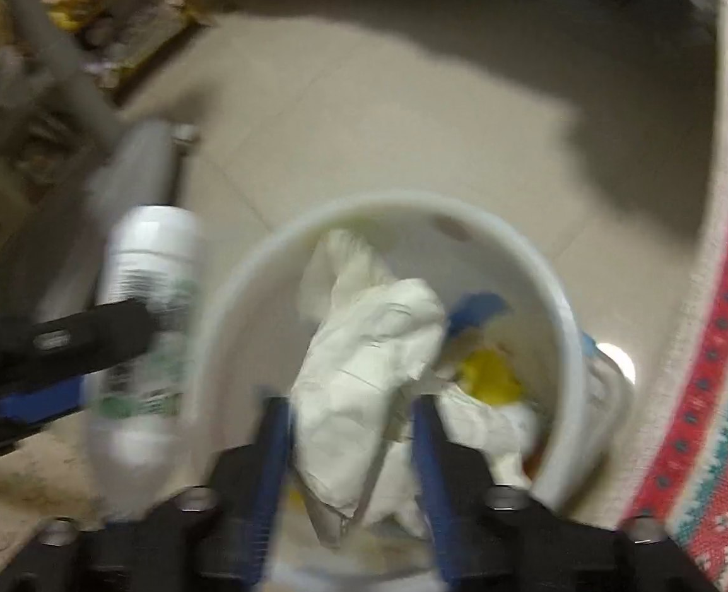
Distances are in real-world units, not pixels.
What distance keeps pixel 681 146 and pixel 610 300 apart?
266 mm

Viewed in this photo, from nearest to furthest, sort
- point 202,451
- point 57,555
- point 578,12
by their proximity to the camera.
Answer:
point 57,555 → point 202,451 → point 578,12

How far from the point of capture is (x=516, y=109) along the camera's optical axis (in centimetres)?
60.2

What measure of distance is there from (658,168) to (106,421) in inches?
24.83

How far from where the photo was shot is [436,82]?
0.700m

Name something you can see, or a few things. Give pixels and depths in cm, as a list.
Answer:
- crumpled white paper [368, 363]: 12.5 cm
- bin [236, 287]: 23.4 cm
- bottle [170, 344]: 14.6 cm

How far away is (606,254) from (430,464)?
0.465 meters

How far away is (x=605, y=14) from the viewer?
575 mm

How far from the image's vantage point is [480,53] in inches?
27.06

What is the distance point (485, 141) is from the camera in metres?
0.604

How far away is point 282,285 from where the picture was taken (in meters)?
0.251

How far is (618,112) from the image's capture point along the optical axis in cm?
51.8

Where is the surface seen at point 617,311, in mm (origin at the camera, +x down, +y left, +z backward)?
(20, -290, -427)

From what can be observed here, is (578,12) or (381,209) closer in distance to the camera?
(381,209)

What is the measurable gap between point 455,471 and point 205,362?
0.166m

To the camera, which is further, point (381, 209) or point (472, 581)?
point (381, 209)

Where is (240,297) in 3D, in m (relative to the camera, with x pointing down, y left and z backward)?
(0.001, 0.070, -0.236)

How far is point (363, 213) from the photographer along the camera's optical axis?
0.761 feet
